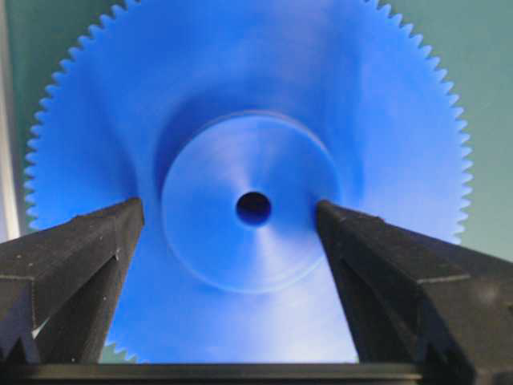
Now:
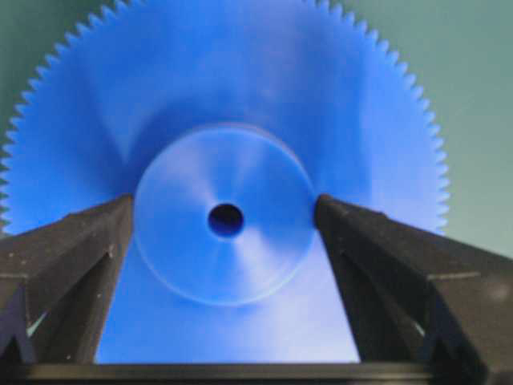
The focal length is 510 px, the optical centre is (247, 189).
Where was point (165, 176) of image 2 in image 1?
[195, 167]
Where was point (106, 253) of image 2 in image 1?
on the gripper
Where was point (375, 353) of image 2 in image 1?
on the gripper
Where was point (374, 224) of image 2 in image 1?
on the gripper
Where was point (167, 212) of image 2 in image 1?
[195, 203]
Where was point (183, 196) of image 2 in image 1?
[211, 186]
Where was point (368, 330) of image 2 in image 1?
on the gripper
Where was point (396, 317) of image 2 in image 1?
on the gripper
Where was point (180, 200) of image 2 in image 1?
[208, 191]
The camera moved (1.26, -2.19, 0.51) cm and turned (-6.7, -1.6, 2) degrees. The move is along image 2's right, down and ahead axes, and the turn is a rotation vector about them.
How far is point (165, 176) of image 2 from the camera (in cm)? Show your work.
In image 1: (195, 167)
Lens distortion: small
With the camera's turn undone = (195, 167) rotated by (6.7, 1.6, -2) degrees = (207, 108)
Disparity in y = 108 - 176 = -68 px
Pixels from centre = 108 - 189 = -81 px
Depth = (focal length * move down - pixels from centre * move ahead) / disparity = (510 * (-2.19) - (-81) * 0.51) / (-68) = (-1116.9 - (-41.31)) / (-68) = -1075.59 / (-68) = 15.8 cm
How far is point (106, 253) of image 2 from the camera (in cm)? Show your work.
In image 1: it moves with the camera, so can't triangulate
Depth by eye ~ 13.8 cm
